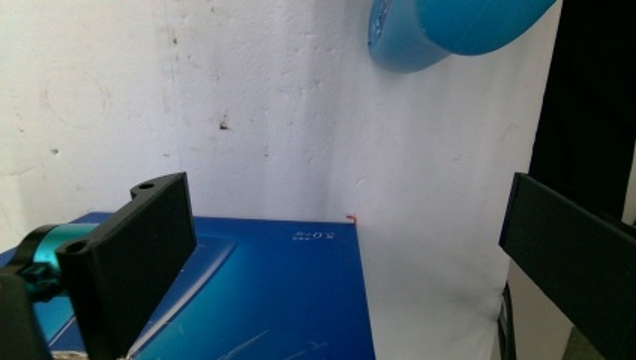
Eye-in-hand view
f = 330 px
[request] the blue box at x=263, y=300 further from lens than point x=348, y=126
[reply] No.
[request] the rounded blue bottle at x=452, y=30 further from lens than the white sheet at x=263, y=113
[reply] No.
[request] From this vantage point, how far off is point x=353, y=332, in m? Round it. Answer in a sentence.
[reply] The depth of point x=353, y=332 is 0.16 m.
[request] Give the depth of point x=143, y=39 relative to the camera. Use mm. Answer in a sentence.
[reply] Point x=143, y=39 appears at a camera distance of 256 mm.
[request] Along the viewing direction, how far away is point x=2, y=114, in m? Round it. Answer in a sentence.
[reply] In camera coordinates, point x=2, y=114 has a depth of 0.28 m.
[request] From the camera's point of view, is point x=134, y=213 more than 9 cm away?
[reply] No.
